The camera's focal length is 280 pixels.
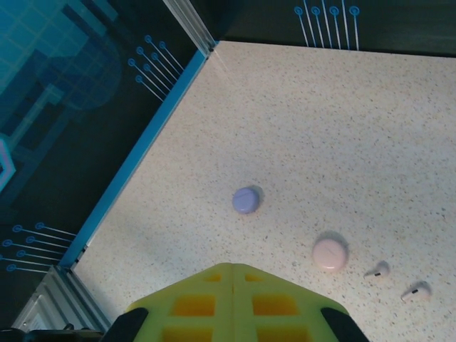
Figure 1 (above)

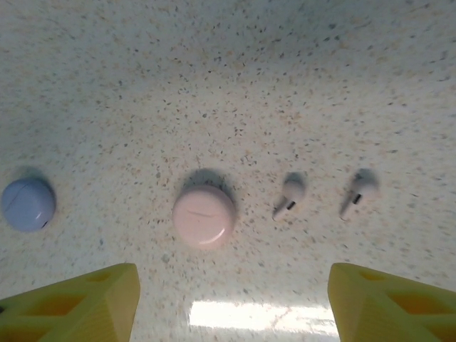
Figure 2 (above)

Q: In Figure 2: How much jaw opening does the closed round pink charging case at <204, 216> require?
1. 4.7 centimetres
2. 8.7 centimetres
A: 1
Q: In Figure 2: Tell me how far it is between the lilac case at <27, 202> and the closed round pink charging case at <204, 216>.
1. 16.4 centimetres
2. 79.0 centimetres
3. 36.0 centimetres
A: 1
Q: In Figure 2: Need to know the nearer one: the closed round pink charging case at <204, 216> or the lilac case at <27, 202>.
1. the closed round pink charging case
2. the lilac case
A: 1
